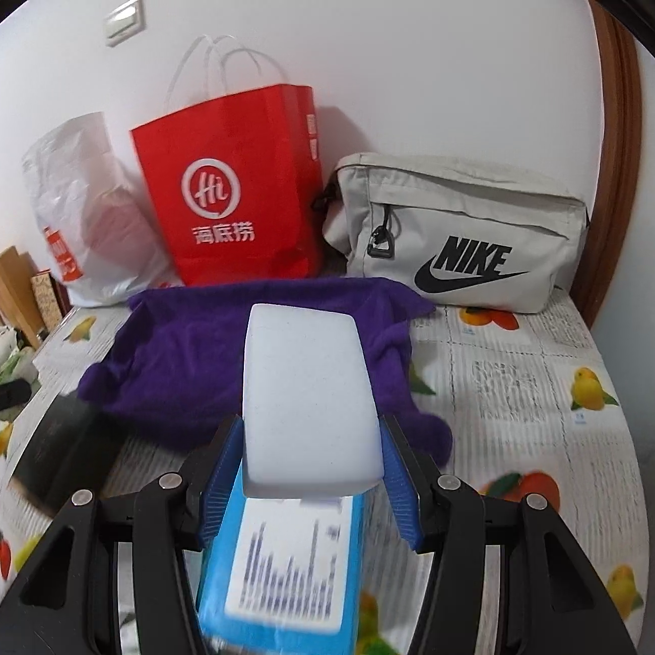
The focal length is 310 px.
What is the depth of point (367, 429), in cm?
11.5
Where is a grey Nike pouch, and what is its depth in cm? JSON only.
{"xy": [467, 233], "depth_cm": 30.1}
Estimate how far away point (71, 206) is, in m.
0.31
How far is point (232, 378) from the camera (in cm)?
31.5
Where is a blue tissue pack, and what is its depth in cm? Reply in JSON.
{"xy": [279, 585], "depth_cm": 13.0}
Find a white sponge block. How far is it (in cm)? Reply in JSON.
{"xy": [313, 442], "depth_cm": 10.8}
